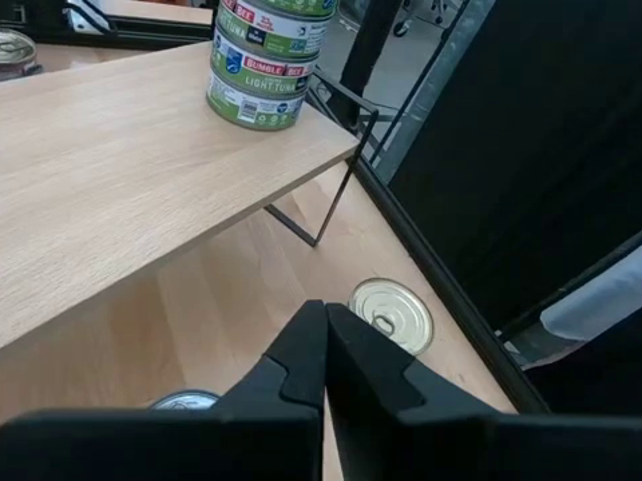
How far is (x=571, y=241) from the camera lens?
1.314 metres

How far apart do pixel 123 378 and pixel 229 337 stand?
0.094 m

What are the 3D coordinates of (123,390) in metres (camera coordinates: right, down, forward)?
(-0.153, 0.117, 0.323)

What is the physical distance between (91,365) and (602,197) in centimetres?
131.2

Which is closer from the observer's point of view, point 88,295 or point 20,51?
point 88,295

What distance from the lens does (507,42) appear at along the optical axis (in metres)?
1.280

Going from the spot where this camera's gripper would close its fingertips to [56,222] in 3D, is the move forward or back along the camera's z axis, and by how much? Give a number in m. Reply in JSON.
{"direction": "forward", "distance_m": 0.124}

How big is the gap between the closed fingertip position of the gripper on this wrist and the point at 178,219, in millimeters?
183

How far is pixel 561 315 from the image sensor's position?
1331 millimetres

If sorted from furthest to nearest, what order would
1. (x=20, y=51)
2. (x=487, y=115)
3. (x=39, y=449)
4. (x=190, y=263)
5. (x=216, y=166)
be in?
1. (x=487, y=115)
2. (x=20, y=51)
3. (x=190, y=263)
4. (x=216, y=166)
5. (x=39, y=449)

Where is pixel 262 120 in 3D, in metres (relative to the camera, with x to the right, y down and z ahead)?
(-0.048, -0.097, 0.347)

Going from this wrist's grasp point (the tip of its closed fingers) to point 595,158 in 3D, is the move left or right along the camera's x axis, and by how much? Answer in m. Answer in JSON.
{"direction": "right", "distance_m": 0.727}

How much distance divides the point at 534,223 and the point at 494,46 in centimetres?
54.6

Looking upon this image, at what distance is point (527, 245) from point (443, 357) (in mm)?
1096

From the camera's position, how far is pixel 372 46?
80.99 inches

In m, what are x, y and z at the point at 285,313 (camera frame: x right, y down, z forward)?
(-0.035, 0.071, 0.422)

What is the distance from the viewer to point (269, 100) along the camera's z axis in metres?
0.335

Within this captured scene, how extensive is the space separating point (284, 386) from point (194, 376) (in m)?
0.318

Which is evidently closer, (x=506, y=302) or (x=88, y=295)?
(x=88, y=295)

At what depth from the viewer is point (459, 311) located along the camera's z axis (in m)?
0.486

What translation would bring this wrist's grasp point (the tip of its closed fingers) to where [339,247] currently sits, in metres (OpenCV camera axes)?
(0.018, -0.010, 0.399)

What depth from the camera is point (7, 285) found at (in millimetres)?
201

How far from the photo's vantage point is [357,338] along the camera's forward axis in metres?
0.083

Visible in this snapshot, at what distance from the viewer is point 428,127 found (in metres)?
1.575

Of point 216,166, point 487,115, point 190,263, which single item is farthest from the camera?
point 487,115

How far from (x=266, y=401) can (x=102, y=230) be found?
220 millimetres
